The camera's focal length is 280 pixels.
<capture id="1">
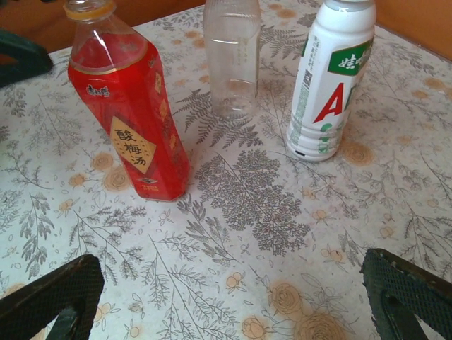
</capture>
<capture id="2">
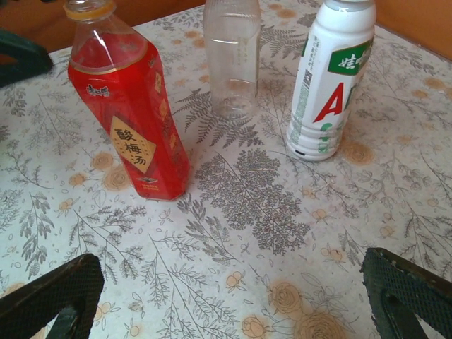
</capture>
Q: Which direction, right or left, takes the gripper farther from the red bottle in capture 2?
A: right
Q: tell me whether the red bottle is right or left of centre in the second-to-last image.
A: left
